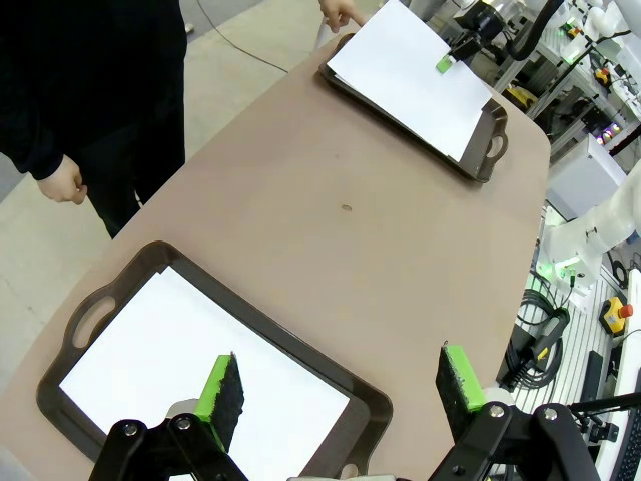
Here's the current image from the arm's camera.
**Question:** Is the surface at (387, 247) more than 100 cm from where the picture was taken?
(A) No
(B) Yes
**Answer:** (A)

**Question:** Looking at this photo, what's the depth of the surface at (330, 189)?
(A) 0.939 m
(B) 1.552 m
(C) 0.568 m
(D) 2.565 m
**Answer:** (C)

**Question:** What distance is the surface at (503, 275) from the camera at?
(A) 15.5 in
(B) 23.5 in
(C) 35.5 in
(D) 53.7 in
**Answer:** (B)

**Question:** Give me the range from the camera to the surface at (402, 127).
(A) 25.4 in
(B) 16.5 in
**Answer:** (A)

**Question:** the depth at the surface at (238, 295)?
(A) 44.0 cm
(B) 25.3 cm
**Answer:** (A)

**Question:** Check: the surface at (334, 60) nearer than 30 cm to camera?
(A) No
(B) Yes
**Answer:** (A)

